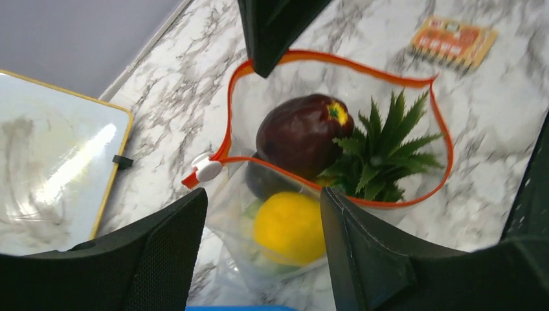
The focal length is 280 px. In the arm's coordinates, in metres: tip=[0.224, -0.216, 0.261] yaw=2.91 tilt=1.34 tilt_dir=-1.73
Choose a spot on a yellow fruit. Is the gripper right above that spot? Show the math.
Yellow fruit: at (289, 233)
Going straight down, the gripper lands at: (301, 230)
Offset right in the image ≈ -0.011 m
Offset up in the image ≈ -0.003 m
Image right, in the arm's axes = (cos(yaw), sin(yaw)) = (cos(2.91), sin(2.91)) = (-0.973, 0.230)
Image up, in the arm's axes = (-sin(yaw), cos(yaw)) = (-0.230, -0.973)
Move = offset right × image right + offset up × image up = -0.011 × (-0.973, 0.230) + (-0.003) × (-0.230, -0.973) = (0.011, 0.000) m
Goal = tip + move = (0.224, -0.216) + (0.011, 0.000) = (0.235, -0.216) m
Distance to move = √(0.011² + 0.000²) = 0.011 m
Lined up (within 0.02 m)? 0.011 < 0.02, so yes
